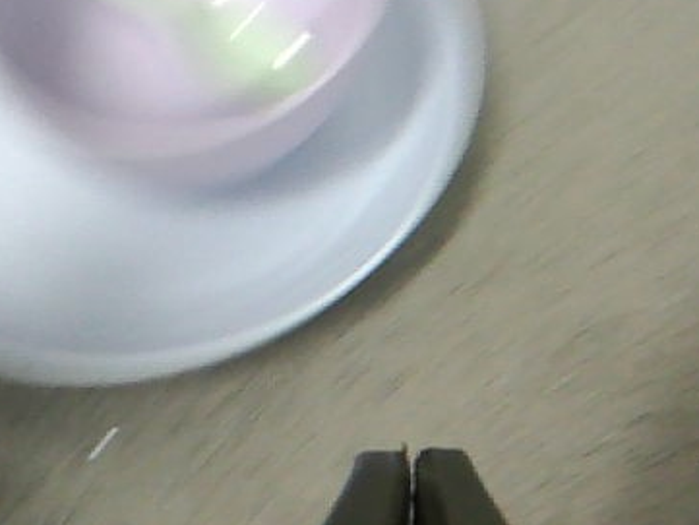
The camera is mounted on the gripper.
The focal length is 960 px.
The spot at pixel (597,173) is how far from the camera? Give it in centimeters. 34.7
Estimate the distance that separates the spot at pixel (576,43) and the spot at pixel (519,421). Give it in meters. 0.163
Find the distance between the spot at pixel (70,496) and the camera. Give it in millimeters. 295
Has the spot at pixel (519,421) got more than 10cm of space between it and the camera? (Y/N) Y
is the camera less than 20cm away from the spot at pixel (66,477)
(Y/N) N
